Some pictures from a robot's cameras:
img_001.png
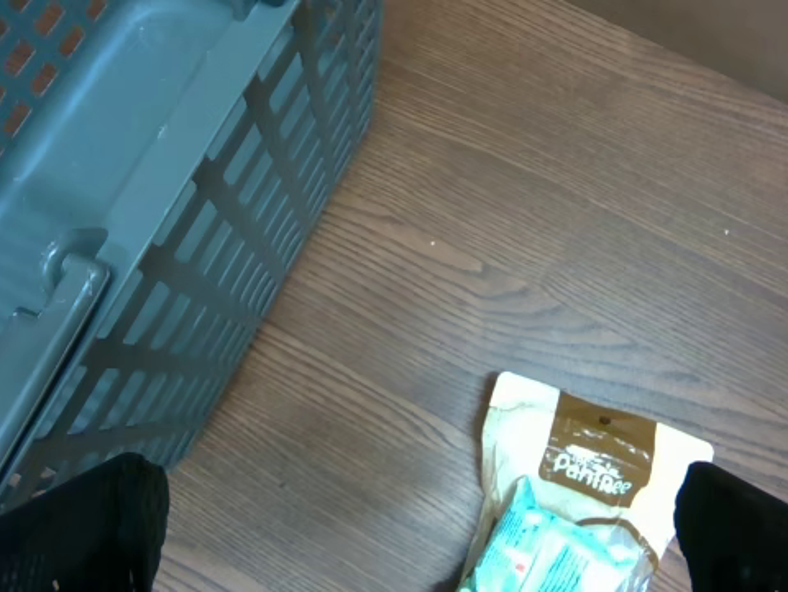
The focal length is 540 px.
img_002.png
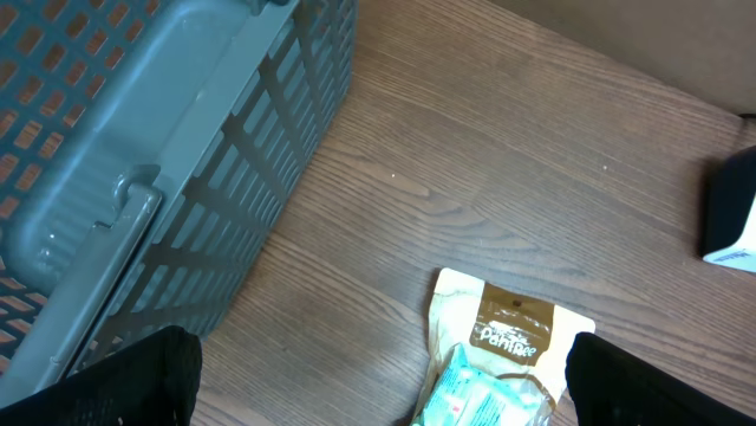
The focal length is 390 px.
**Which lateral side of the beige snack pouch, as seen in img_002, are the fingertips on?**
Left

